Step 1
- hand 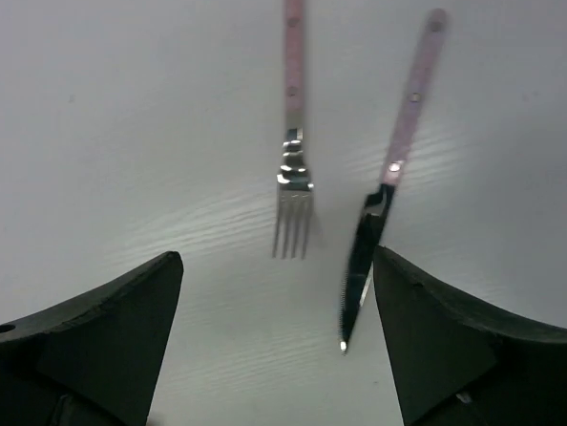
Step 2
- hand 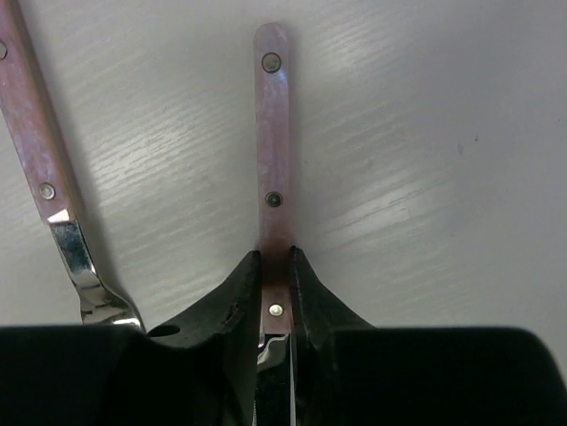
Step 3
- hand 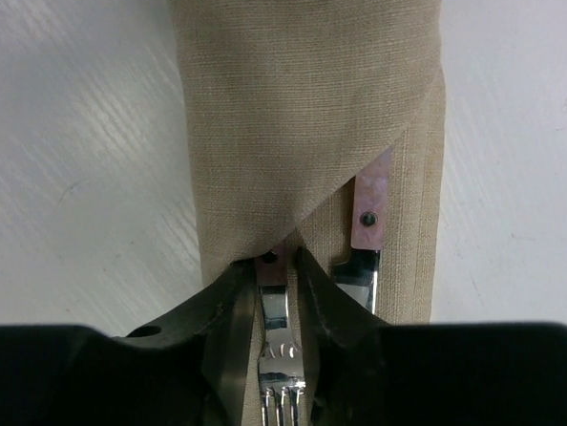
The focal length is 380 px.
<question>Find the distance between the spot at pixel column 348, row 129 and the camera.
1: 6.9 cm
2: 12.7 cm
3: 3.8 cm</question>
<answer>2</answer>
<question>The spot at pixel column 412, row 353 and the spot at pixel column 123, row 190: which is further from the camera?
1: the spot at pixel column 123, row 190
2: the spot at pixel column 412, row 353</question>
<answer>1</answer>
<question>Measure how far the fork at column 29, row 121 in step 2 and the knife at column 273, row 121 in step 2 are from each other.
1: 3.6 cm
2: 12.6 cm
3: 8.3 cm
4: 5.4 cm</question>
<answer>3</answer>
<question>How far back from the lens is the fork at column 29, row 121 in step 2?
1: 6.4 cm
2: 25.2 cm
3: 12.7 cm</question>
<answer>3</answer>
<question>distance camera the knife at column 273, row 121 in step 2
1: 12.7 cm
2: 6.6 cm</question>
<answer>1</answer>
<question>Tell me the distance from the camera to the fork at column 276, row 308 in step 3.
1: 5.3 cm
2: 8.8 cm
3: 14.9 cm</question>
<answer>3</answer>
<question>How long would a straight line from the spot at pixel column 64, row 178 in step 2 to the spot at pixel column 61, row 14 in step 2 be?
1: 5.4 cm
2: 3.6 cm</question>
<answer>1</answer>
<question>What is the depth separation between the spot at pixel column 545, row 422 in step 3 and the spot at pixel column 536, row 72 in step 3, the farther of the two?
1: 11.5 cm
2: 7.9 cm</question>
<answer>1</answer>
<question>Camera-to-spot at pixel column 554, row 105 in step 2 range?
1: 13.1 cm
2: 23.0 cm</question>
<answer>1</answer>
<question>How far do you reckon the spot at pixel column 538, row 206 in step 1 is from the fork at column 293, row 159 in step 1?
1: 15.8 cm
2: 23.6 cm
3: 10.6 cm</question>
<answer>1</answer>
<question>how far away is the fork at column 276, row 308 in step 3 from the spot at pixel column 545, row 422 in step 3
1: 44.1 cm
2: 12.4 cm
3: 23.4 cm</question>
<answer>2</answer>
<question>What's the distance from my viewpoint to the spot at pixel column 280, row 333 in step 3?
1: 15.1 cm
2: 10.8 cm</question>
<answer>1</answer>
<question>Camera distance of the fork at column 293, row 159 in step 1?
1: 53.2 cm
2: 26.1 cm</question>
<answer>2</answer>
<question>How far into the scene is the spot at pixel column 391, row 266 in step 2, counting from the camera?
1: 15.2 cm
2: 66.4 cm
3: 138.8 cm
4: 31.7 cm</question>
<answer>1</answer>
